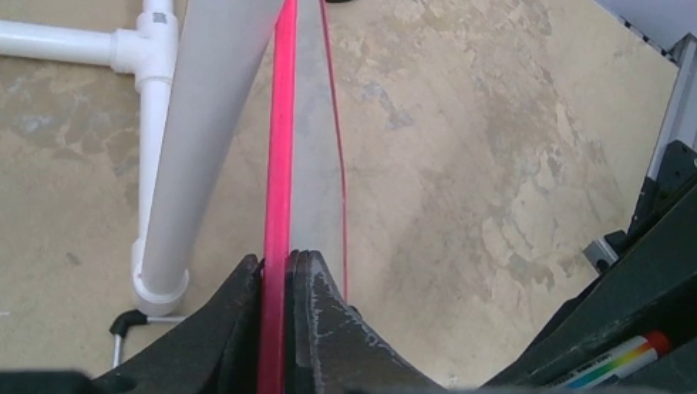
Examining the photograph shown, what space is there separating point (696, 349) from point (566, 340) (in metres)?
0.032

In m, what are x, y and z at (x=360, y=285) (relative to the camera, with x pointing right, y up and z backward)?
(0.008, -0.067, -0.477)

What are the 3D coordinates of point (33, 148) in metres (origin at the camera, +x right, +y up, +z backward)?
(-0.225, 0.034, -0.422)

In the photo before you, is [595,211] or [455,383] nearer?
[455,383]

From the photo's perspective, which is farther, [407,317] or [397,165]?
[397,165]

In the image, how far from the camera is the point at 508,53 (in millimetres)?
660

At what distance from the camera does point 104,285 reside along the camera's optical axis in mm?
404

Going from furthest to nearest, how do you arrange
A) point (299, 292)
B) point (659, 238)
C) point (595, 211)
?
1. point (595, 211)
2. point (659, 238)
3. point (299, 292)

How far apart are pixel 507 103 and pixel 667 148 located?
0.658 ft

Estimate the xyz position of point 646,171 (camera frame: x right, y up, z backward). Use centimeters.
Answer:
(31.6, 2.8, -66.4)

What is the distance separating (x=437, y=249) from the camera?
0.520 meters

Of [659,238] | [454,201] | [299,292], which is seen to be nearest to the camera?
[299,292]

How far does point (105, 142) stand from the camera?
444 millimetres

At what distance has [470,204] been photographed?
1.814 ft

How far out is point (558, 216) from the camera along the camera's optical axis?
588 mm

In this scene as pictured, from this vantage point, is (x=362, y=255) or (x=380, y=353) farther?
(x=362, y=255)

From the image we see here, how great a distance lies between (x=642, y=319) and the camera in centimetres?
18.3

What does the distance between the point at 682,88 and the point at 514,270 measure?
1.252ft

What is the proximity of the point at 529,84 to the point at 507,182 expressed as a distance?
13.5 centimetres

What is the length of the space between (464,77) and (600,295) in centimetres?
46.3

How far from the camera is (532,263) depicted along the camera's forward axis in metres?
0.551

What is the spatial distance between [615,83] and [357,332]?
701 millimetres

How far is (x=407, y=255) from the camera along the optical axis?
1.658 feet
